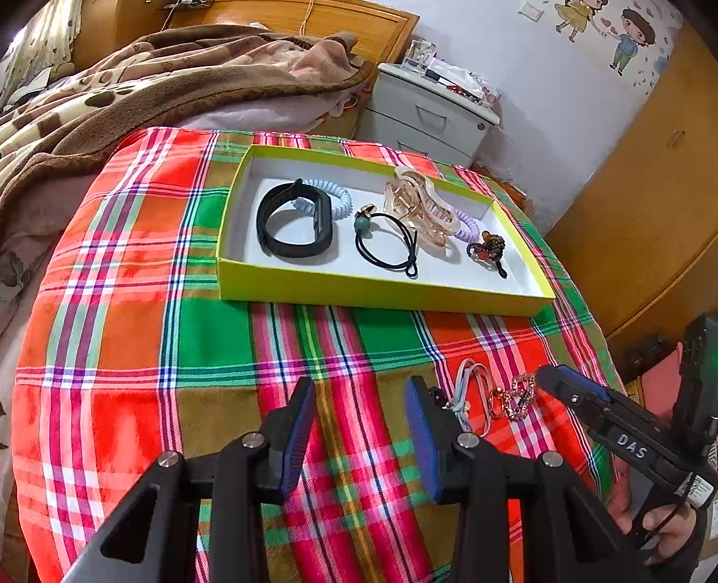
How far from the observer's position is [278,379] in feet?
0.470

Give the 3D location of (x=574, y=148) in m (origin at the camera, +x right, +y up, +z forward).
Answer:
(1.005, 0.694, 0.963)

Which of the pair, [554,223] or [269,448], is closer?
[269,448]

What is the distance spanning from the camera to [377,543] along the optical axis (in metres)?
0.104

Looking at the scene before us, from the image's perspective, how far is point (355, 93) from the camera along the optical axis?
0.781 m

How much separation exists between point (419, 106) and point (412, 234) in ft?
2.433

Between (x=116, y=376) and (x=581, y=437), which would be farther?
(x=581, y=437)

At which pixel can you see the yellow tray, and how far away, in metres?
(377, 294), 0.180 metres

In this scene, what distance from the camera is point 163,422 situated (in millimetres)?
107

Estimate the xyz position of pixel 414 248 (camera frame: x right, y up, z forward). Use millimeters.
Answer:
(45, 35, 233)

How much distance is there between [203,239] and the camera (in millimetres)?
185

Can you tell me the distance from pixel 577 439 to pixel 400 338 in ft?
0.643

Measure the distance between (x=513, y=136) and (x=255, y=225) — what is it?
134.1 cm

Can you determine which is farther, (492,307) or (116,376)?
(492,307)

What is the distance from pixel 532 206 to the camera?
1128mm

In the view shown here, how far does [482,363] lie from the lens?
0.638ft

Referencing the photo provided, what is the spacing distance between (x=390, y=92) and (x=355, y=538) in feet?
3.215

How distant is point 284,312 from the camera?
0.562 ft
